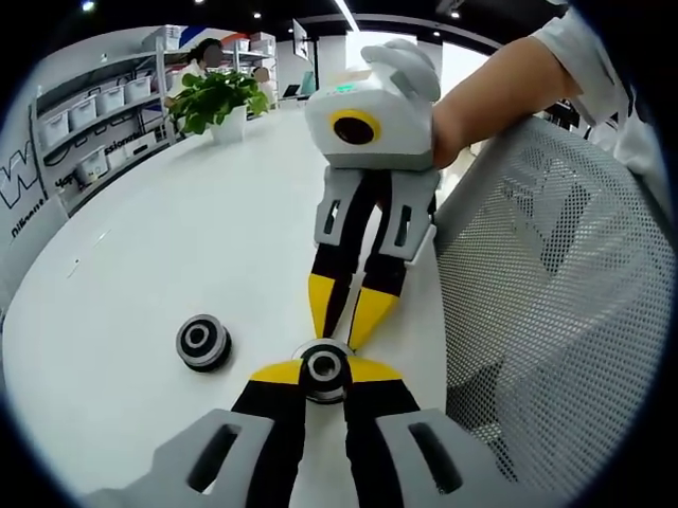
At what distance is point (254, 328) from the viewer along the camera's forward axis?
0.521ft

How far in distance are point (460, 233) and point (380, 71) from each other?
0.21m

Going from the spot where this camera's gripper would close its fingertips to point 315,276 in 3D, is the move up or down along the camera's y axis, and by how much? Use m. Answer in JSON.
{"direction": "up", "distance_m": 0.046}

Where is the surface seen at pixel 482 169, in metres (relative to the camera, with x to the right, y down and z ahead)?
(0.170, -0.102, 0.204)

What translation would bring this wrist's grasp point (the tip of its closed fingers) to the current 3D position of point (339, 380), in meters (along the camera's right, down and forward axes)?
(-0.001, 0.014, 0.003)

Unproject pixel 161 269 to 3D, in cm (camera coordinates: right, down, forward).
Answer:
(-20.2, 1.3, 20.4)

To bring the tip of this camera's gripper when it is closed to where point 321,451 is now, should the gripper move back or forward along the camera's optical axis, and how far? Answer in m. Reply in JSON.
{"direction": "back", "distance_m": 0.020}

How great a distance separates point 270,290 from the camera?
7.35 inches

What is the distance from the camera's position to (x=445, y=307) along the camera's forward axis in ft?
0.69

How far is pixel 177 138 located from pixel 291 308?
2721 mm

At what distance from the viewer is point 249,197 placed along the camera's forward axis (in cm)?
31.6

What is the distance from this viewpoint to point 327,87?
0.09 metres

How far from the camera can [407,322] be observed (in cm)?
16.4

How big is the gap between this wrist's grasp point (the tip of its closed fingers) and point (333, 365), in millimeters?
14

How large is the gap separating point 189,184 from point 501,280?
0.54 meters

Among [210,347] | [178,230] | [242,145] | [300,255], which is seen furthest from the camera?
[242,145]

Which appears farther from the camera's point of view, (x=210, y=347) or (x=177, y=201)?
(x=177, y=201)

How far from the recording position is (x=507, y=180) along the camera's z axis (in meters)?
0.18

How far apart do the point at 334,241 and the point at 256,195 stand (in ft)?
0.73

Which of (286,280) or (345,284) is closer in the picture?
(345,284)

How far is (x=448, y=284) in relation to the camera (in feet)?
0.73

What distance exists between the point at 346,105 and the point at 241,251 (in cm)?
18.4

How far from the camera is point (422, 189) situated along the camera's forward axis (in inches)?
5.01

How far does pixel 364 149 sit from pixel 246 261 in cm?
15.7

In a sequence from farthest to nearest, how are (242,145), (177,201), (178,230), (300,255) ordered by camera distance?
(242,145) > (177,201) > (178,230) > (300,255)

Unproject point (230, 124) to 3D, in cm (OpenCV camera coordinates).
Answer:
(-35.9, -46.1, 61.2)

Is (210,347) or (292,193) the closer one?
(210,347)
